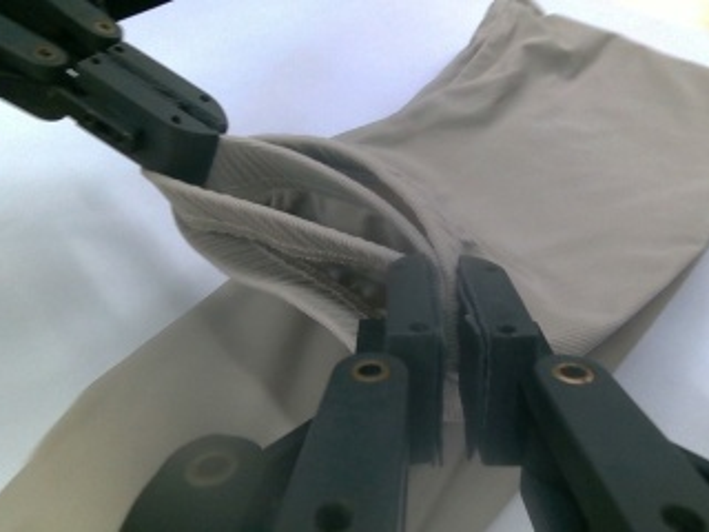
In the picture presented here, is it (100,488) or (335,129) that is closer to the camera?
(100,488)

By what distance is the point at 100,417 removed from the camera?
0.648 ft

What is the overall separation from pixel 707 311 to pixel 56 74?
234 mm

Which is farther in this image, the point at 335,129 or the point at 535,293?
the point at 335,129

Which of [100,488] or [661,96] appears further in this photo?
[661,96]

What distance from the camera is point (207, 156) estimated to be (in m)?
0.150

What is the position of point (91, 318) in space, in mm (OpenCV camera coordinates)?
(-120, 24, 232)

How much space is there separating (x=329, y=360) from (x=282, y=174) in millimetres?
75

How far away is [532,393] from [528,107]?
0.787 feet

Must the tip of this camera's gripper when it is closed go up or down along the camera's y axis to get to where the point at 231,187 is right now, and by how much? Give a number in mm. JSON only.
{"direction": "up", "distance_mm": 35}

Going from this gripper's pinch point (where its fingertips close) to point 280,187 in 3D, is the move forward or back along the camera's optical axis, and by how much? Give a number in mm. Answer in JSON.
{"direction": "forward", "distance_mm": 54}

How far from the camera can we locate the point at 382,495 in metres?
0.049

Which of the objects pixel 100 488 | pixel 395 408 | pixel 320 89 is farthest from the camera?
pixel 320 89

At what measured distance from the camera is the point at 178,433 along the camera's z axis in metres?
0.187

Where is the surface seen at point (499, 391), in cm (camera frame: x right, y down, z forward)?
(2.4, 2.0, 7.6)

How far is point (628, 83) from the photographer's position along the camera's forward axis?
267mm

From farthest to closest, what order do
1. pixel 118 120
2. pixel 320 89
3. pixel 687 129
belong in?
1. pixel 320 89
2. pixel 687 129
3. pixel 118 120

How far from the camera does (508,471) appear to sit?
0.508ft

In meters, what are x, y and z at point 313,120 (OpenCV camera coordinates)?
(-0.025, -0.090, 0.300)

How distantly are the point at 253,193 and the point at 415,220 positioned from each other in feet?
0.189

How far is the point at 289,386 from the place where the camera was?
0.187 meters

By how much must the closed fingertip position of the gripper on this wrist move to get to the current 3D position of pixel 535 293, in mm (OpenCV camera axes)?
(53, 3, 76)

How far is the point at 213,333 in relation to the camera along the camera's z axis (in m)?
0.212

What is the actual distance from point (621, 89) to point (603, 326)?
0.546 feet

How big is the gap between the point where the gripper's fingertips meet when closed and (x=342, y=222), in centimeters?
6.1

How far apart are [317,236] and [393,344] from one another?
57 mm

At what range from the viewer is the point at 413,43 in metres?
0.340
